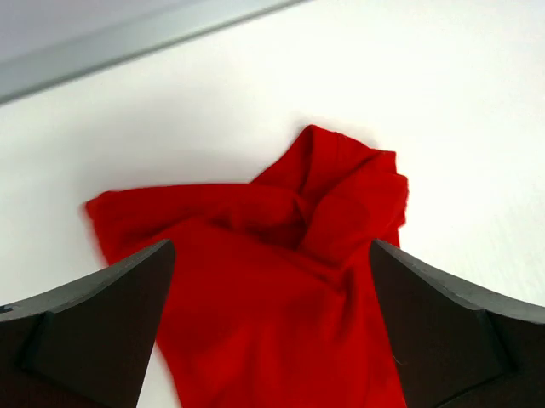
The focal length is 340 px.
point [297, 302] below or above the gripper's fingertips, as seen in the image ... below
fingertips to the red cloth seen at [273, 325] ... 80 mm
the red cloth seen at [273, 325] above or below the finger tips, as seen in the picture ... below
